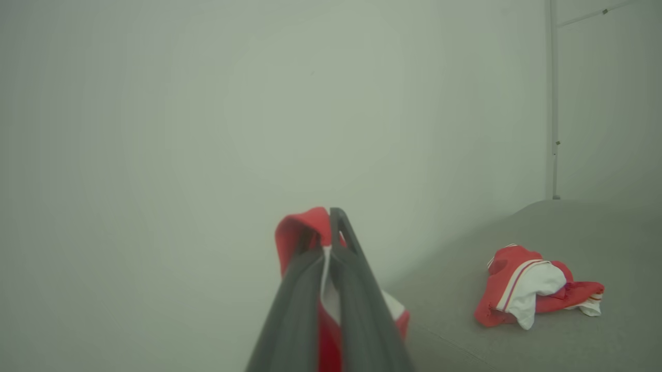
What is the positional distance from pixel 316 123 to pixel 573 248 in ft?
2.631

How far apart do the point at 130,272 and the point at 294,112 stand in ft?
1.484

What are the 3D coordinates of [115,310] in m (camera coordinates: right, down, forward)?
(-0.393, 0.206, 0.432)

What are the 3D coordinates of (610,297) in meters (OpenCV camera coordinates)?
(0.547, 0.199, 0.463)

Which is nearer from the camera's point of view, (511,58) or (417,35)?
(417,35)

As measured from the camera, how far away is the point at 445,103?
85.0 centimetres

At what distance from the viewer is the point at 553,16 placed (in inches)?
42.49

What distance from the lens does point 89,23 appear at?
36.4cm

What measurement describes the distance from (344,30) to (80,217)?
0.662 meters

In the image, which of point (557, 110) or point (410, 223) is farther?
point (557, 110)

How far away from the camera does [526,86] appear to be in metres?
1.179

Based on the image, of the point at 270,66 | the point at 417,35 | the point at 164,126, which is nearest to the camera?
the point at 164,126

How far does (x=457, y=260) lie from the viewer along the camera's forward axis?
0.743 m

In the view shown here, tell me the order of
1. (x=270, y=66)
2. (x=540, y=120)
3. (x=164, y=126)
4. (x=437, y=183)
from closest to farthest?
(x=164, y=126)
(x=270, y=66)
(x=437, y=183)
(x=540, y=120)

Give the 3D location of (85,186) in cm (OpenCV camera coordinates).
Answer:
(-40.4, -1.6, 39.0)

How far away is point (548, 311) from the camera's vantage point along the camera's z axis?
46.0 centimetres

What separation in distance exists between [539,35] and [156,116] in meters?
1.671

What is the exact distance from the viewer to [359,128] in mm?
678

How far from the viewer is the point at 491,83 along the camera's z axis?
3.273 ft

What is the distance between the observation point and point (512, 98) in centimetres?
112.0

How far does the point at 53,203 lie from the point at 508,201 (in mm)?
1544

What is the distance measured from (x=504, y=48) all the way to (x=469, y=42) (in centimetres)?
27.3
